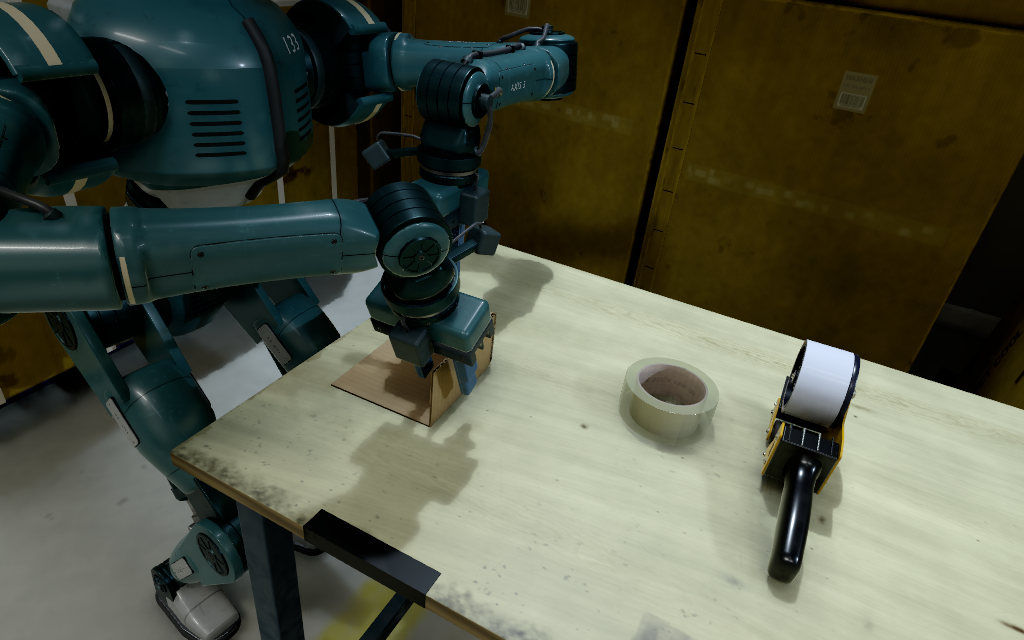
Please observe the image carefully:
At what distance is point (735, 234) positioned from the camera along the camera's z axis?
6.147 ft

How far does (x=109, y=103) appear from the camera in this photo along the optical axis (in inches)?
25.53

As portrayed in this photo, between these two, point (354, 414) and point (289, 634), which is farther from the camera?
point (289, 634)

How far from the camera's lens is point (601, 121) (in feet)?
6.417

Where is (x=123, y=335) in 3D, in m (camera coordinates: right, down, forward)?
(-0.578, 0.023, 0.943)

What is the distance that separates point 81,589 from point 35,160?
111.8 centimetres

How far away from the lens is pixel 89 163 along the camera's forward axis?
635 mm

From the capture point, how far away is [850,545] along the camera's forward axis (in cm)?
60.4

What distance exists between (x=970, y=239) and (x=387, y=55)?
148.9cm

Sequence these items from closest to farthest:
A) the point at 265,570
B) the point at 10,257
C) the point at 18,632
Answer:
the point at 10,257
the point at 265,570
the point at 18,632

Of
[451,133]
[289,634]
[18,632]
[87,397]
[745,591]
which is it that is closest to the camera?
[745,591]

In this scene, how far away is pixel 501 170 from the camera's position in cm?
222.9

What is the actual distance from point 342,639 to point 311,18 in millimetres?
1120

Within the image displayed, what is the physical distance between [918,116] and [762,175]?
0.380 m

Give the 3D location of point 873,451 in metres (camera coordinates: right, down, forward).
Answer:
(0.414, 0.151, 0.726)

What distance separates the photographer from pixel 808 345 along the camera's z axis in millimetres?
645

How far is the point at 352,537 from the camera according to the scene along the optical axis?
55.4 centimetres

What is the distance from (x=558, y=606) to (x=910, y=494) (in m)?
0.417

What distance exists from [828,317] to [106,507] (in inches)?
76.33

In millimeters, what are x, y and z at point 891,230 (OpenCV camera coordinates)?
(993, -234, 1658)

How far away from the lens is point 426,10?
7.013ft

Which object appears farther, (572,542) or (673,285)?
(673,285)

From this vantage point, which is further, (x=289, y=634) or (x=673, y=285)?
(x=673, y=285)
